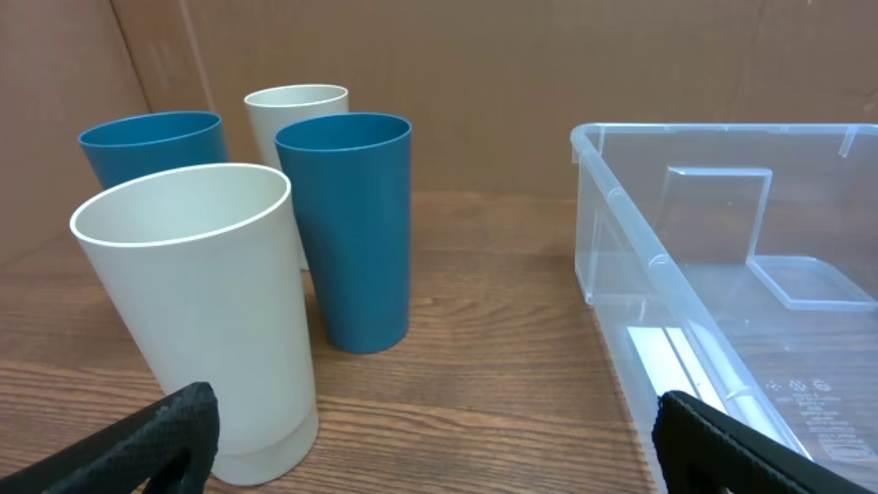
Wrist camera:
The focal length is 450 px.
### Relative to the gripper, is the white cup at (x=190, y=240) on the right or the left in this photo? Format: JSON
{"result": "left"}

### To reach the white cup at (x=190, y=240), which way would the blue cup at (x=346, y=150) need to slide across the image, right or left? Format: JSON
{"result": "left"}

### For the white cup at (x=190, y=240) to reach the blue cup at (x=346, y=150), which vertical direction in the image does it need to move? Format: JSON
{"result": "up"}

